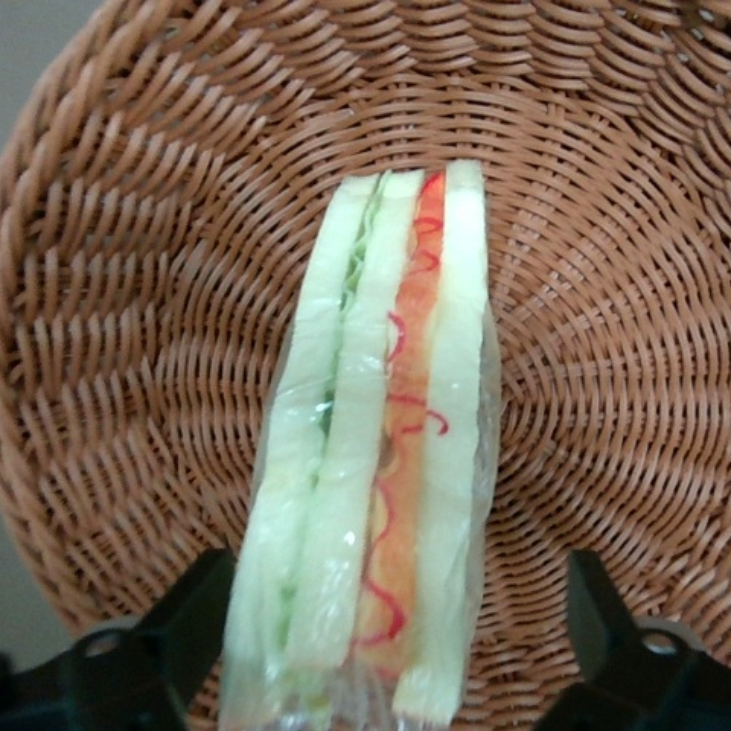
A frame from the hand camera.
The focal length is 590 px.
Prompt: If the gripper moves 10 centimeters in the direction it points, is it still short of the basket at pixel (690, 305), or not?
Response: No.

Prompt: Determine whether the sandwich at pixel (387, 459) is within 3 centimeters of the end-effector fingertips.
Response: No.

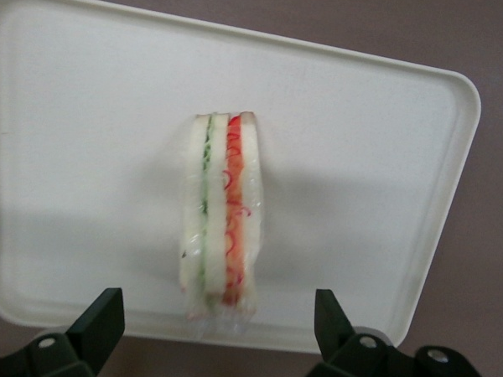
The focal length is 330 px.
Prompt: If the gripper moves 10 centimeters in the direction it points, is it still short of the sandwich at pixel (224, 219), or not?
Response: No.

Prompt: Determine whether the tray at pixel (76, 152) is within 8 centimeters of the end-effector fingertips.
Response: No.

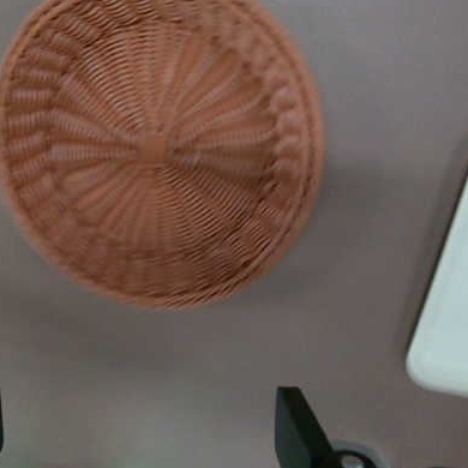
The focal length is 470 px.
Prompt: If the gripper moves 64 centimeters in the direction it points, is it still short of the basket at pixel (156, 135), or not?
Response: No.

